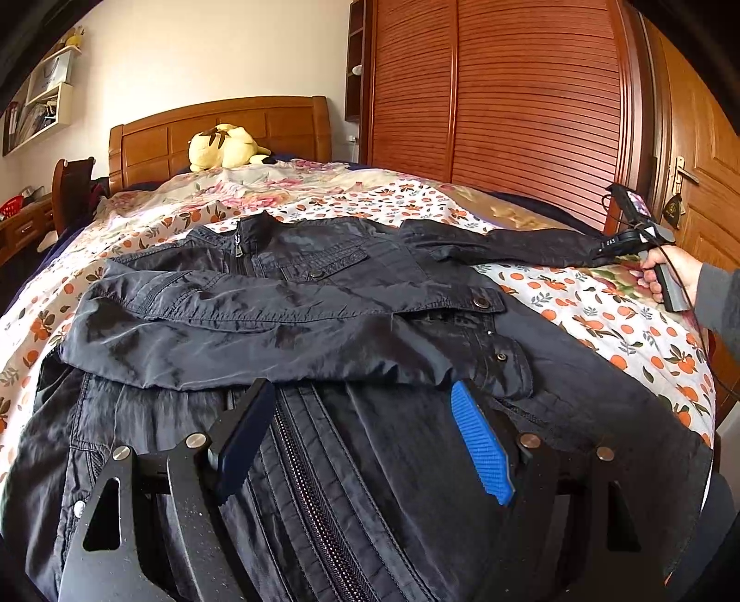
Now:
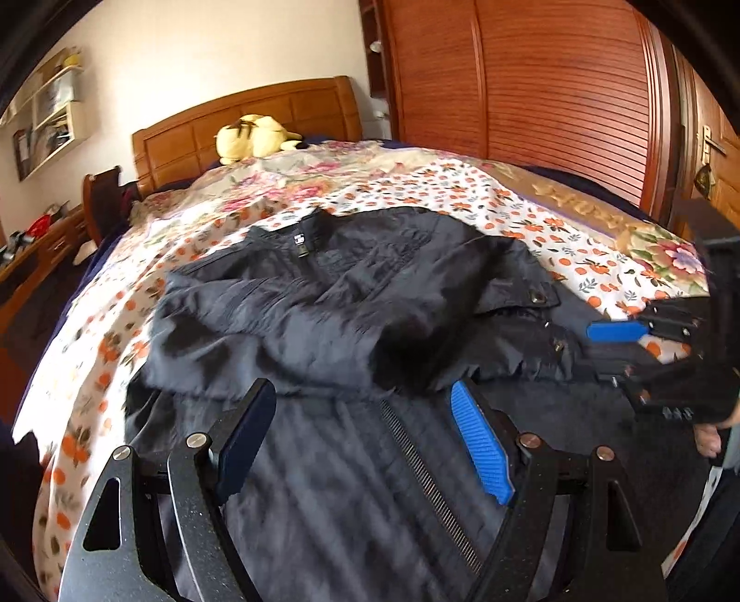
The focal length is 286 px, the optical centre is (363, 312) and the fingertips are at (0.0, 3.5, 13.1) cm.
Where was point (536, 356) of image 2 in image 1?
[469, 363]
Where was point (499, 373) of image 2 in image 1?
[422, 382]
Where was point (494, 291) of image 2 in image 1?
[428, 292]
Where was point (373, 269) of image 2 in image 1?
[304, 271]
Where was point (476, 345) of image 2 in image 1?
[396, 347]
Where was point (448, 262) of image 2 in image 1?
[387, 268]
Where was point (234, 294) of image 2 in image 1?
[157, 283]
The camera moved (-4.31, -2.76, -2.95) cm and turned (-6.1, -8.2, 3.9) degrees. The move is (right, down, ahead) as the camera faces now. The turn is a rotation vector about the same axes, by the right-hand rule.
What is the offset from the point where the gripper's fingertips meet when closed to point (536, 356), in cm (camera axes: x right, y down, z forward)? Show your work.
In image 1: (469, 363)
Lens distortion: too large to triangulate
Depth ≈ 20.5 cm
Right of the camera ≈ 14.5 cm
Down from the camera ≈ 3.7 cm
From the fingertips = (right, down, depth) − fingertips = (14.5, 3.7, 20.5) − (0.0, 3.5, 13.1) = (14.5, 0.2, 7.4) cm
Between the fingers? no
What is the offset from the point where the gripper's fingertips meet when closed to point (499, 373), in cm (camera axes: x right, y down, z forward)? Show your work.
In image 1: (422, 382)
Lens distortion: too large to triangulate
Depth ≈ 20.6 cm
Right of the camera ≈ 10.9 cm
Down from the camera ≈ 4.9 cm
From the fingertips = (right, down, depth) − fingertips = (10.9, 4.9, 20.6) − (0.0, 3.5, 13.1) = (10.9, 1.4, 7.5) cm
Between the fingers? no
